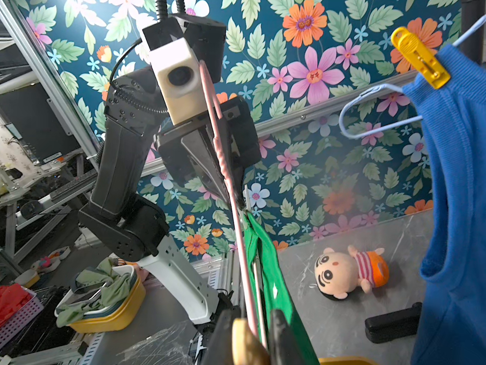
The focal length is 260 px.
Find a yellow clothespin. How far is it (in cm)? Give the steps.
Location: (406, 42)
Endpoints: (395, 30), (445, 83)
Span in pixels = sqrt((445 - 395)**2 + (83 - 30)**2) = 73 px
Actual span ~ 5.8 cm
Distance from the camera = focal length * actual span / span in pixels = 260 * 5.8 / 73 = 20.7 cm
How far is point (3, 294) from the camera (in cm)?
124.0
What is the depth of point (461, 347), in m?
0.343
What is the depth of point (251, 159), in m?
0.292
